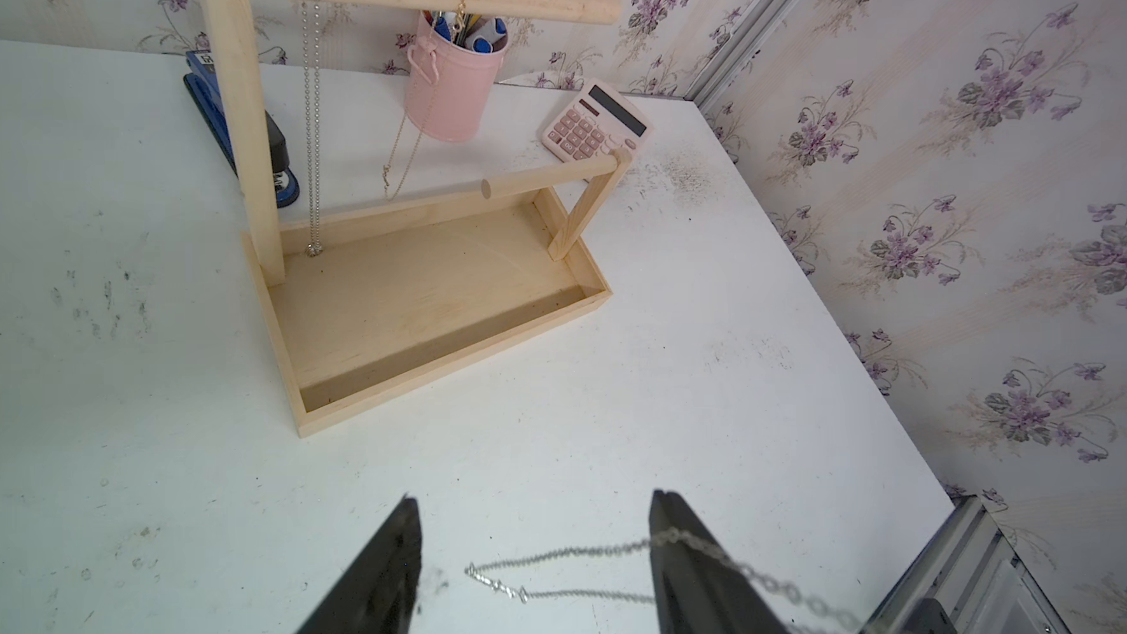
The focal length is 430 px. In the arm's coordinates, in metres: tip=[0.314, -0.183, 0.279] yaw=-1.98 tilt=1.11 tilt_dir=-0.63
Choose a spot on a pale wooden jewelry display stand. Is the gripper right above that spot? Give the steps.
Pale wooden jewelry display stand: at (238, 94)
Where the gripper would land: (386, 562)
Gap right in the image ≈ -0.125 m
Gap up in the image ≈ 0.168 m
Image right, in the arm's axes = (cos(yaw), sin(yaw)) = (cos(-1.98), sin(-1.98)) = (-0.398, -0.917)
Image up, in the arm's axes = (-sin(yaw), cos(yaw)) = (0.917, -0.398)
Move = gap right * image right + gap up * image up = -0.125 * (-0.398, -0.917) + 0.168 * (0.917, -0.398) = (0.204, 0.048) m
Target = tip + move = (0.314, -0.183) + (0.204, 0.048) = (0.518, -0.135) m
Distance to move = sqrt(0.204^2 + 0.048^2) = 0.210 m
Lined up (within 0.02 m)? 0.210 >= 0.02, so no
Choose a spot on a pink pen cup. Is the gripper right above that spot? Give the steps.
Pink pen cup: at (450, 88)
Where the gripper would land: (386, 562)
Gap right in the image ≈ -0.022 m, ignoring height (the point only appears right of the landing spot because of the viewpoint)
Gap up in the image ≈ 0.392 m
Image right, in the arm's axes = (cos(yaw), sin(yaw)) = (cos(-1.98), sin(-1.98)) = (-0.398, -0.917)
Image up, in the arm's axes = (-sin(yaw), cos(yaw)) = (0.917, -0.398)
Move = gap right * image right + gap up * image up = -0.022 * (-0.398, -0.917) + 0.392 * (0.917, -0.398) = (0.368, -0.136) m
Target = tip + move = (0.314, -0.183) + (0.368, -0.136) = (0.682, -0.319) m
Distance to move = sqrt(0.368^2 + (-0.136)^2) = 0.392 m
Lined up (within 0.02 m)? 0.392 >= 0.02, so no
